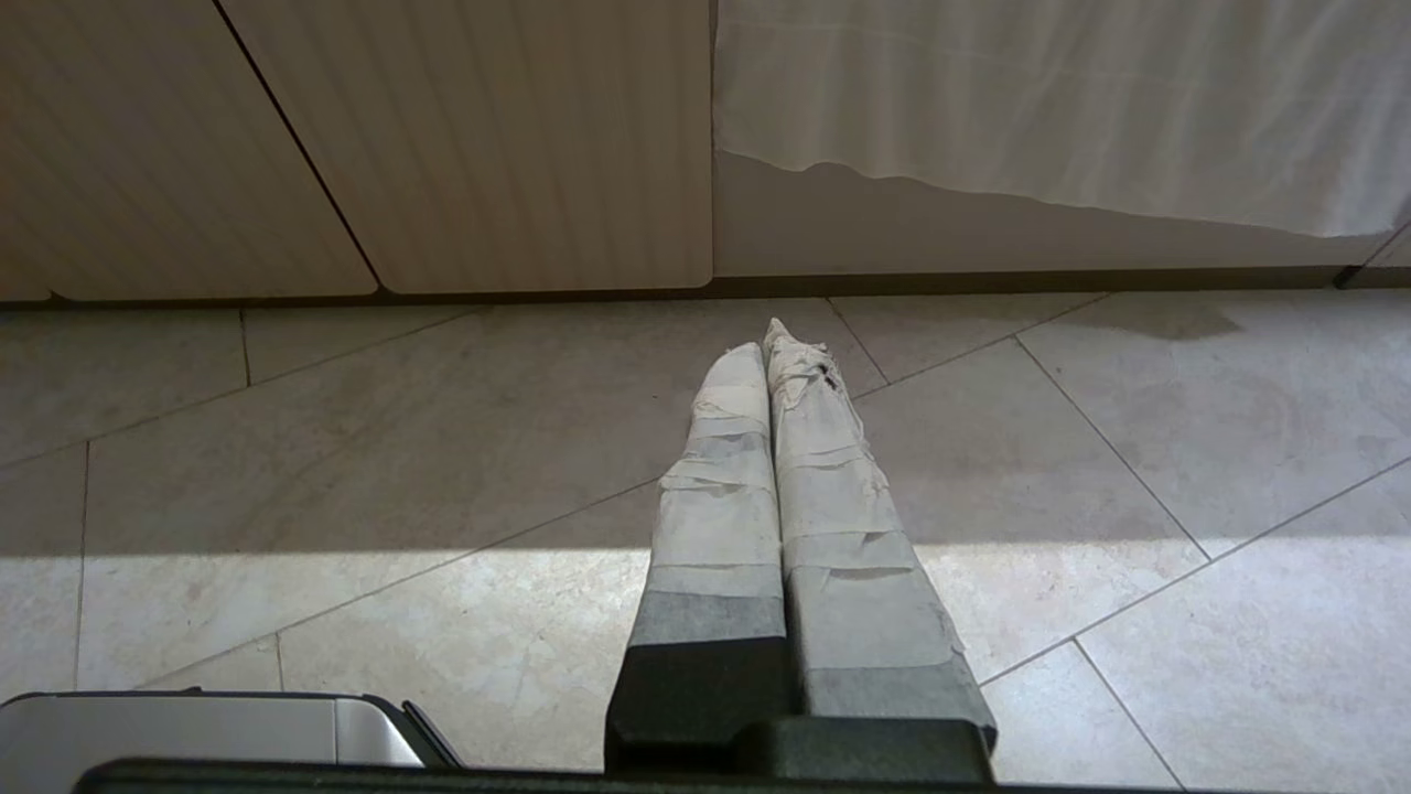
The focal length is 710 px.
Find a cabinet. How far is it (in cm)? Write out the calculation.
Position in the image: (495, 142)
Edge pixels: (305, 147), (709, 147)
Size in pixels = 709 - 305 = 404 px
True size ~ 42.0 cm
Distance = focal length * true size / size in pixels = 710 * 42.0 / 404 = 73.8 cm
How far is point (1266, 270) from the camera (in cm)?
93.0
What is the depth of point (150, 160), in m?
0.74
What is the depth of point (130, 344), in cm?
94.9
